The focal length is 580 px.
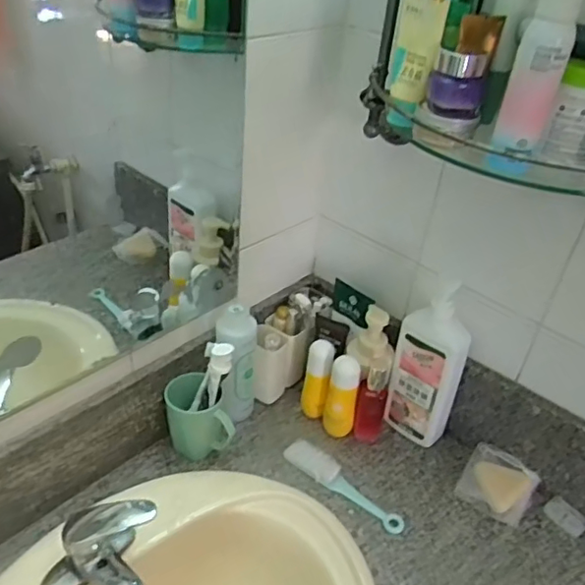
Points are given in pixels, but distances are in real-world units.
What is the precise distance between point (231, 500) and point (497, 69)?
63.5 centimetres

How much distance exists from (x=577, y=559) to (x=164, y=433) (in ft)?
2.010

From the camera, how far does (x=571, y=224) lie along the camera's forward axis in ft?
2.289

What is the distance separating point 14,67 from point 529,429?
4.469 feet

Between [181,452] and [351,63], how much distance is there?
24.36 inches

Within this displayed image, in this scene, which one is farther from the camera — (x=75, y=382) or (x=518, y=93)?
(x=75, y=382)

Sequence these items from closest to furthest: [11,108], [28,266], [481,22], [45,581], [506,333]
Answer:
[481,22], [45,581], [506,333], [28,266], [11,108]

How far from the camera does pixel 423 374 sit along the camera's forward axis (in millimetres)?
860

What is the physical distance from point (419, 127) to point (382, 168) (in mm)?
237

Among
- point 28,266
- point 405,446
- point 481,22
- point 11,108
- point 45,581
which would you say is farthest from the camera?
point 11,108

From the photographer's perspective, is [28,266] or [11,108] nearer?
[28,266]

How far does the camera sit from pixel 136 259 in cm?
125.9

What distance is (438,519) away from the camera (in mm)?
822

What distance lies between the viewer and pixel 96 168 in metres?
1.410

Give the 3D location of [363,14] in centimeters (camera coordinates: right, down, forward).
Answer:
(9.6, -37.7, 79.1)

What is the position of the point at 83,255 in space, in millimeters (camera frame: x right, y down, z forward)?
(-447, -79, 1240)

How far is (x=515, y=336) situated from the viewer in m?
0.822

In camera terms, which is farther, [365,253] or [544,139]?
[365,253]

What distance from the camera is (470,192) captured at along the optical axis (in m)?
0.779

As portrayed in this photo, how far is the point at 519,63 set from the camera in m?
0.526

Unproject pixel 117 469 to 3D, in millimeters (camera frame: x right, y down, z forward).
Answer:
(-260, 263, 857)

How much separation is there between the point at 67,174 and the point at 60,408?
0.908 metres

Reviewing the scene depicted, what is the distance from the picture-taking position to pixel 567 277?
731 millimetres
